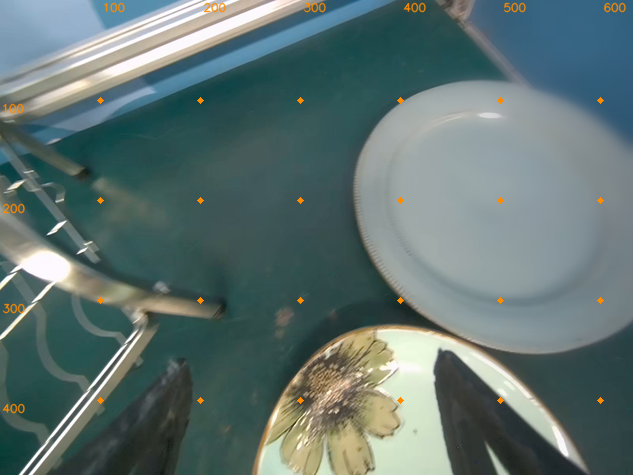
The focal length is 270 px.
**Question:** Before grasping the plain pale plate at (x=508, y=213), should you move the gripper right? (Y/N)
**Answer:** Y

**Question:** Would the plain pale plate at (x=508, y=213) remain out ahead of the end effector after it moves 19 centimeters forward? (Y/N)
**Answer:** N

